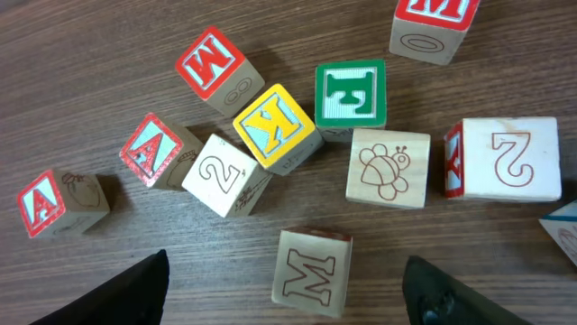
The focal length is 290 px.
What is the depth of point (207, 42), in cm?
15.4
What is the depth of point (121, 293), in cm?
6.9
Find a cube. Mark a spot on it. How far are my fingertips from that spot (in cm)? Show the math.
Where the fingertips would meet: pixel (285, 269), depth: about 9.5 cm
Cube: pixel (313, 257), depth: about 12.2 cm
Ahead = object depth - fingertip depth = 12.2 - 9.5 = 2.7 cm
Right of the fingertips: about 1.2 cm
Down from the fingertips: about 0.5 cm
Straight-line distance = sqrt(ahead^2 + right^2 + down^2) = sqrt(2.7^2 + 1.2^2 + 0.5^2) = 3.0 cm
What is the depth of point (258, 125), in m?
0.137
